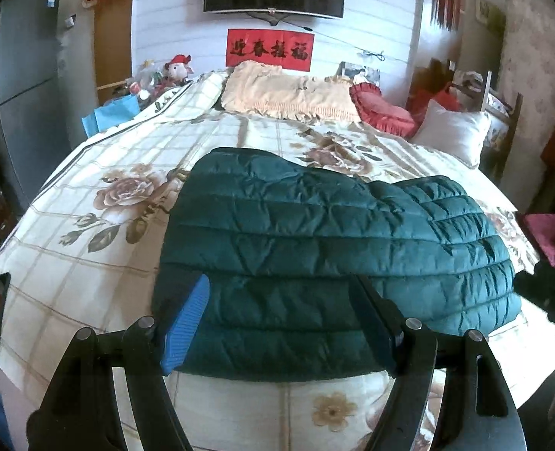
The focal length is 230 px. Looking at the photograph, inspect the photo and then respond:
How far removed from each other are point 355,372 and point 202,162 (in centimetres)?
28.8

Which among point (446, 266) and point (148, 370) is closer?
point (148, 370)

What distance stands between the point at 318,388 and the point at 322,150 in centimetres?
54.5

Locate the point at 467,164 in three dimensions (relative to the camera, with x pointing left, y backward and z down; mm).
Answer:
(-788, -709, -248)

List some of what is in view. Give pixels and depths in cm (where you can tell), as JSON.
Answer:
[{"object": "floral bedspread", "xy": [91, 237], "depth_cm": 30.0}, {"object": "red-cushioned seat", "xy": [552, 237]}]

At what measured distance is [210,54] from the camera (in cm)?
105.0

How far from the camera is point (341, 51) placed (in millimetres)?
1033

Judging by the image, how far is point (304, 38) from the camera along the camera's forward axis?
1.00m

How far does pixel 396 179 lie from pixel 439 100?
95.0cm

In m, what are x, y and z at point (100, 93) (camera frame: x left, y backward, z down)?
(1.248, -1.095, -0.922)

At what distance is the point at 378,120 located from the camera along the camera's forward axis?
95.8 cm

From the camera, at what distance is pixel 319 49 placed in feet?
3.42

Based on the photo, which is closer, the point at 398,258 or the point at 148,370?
the point at 148,370

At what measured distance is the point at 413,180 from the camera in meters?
0.34

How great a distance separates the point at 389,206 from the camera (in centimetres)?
25.3

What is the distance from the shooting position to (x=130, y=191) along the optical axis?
1.312 feet

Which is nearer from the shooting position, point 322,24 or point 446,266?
point 446,266

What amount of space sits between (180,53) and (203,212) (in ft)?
4.52
